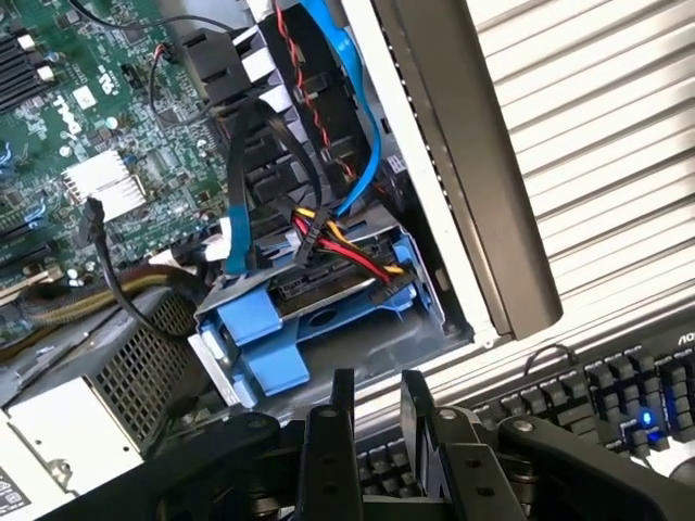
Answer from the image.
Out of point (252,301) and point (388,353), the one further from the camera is point (388,353).
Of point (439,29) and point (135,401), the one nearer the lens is point (439,29).
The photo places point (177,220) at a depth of 0.334 metres.
